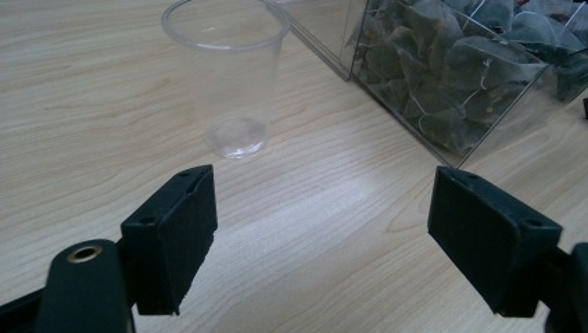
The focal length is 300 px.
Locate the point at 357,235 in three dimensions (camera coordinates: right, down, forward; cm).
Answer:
(4.1, 4.4, 19.5)

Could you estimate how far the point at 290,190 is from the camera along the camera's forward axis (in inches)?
8.38

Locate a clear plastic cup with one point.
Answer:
(226,74)

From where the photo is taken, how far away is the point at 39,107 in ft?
0.80

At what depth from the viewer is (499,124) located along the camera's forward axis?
8.06 inches

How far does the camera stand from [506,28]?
19.5cm

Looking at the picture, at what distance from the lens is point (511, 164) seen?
0.25 meters

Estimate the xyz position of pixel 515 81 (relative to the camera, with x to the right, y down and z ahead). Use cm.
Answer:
(13.2, -5.1, 17.9)

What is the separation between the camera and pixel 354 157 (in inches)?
9.38

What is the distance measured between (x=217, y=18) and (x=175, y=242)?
0.553 ft

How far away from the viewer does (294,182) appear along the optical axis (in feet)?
0.71

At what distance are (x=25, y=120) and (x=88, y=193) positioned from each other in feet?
0.32

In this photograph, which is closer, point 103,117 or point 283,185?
point 283,185

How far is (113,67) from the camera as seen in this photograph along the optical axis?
0.29 meters

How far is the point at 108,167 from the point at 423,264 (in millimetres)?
221

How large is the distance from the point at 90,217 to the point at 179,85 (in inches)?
5.59

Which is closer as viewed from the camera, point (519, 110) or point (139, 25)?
point (519, 110)

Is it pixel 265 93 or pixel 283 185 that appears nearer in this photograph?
pixel 265 93
